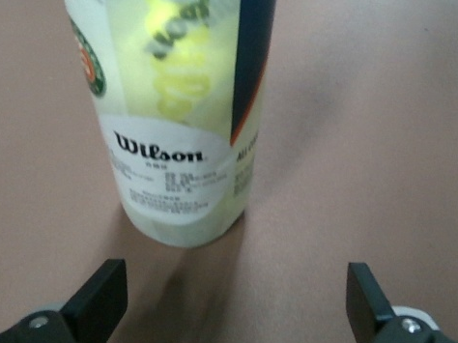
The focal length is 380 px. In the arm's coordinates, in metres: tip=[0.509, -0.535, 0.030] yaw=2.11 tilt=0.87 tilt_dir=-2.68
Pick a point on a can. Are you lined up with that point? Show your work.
Can: at (176, 71)
Going straight down, the gripper lands at: (234, 312)
Error right in the picture ≈ -0.025 m
Error up in the picture ≈ 0.029 m
Picture right, in the arm's axes = (cos(yaw), sin(yaw)) = (cos(2.11), sin(2.11)) = (-0.513, 0.858)
Picture up, in the arm's axes = (-sin(yaw), cos(yaw)) = (-0.858, -0.513)
Move = error right × picture right + error up × picture up = -0.025 × (-0.513, 0.858) + 0.029 × (-0.858, -0.513) = (-0.012, -0.036) m
Goal = tip + move = (0.509, -0.535) + (-0.012, -0.036) = (0.497, -0.571) m
Distance to move = √((-0.012)² + (-0.036)²) = 0.038 m
Lined up (within 0.02 m)? 0.038 ≥ 0.02, so no
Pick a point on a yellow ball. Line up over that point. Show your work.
Yellow ball: at (181, 42)
Going straight down, the gripper lands at: (234, 312)
Error right in the picture ≈ -0.022 m
Error up in the picture ≈ 0.029 m
Picture right, in the arm's axes = (cos(yaw), sin(yaw)) = (cos(2.11), sin(2.11)) = (-0.513, 0.858)
Picture up, in the arm's axes = (-sin(yaw), cos(yaw)) = (-0.858, -0.513)
Move = error right × picture right + error up × picture up = -0.022 × (-0.513, 0.858) + 0.029 × (-0.858, -0.513) = (-0.014, -0.034) m
Goal = tip + move = (0.509, -0.535) + (-0.014, -0.034) = (0.495, -0.569) m
Distance to move = √((-0.014)² + (-0.034)²) = 0.037 m
Lined up already (within 0.02 m)? 0.037 ≥ 0.02, so no
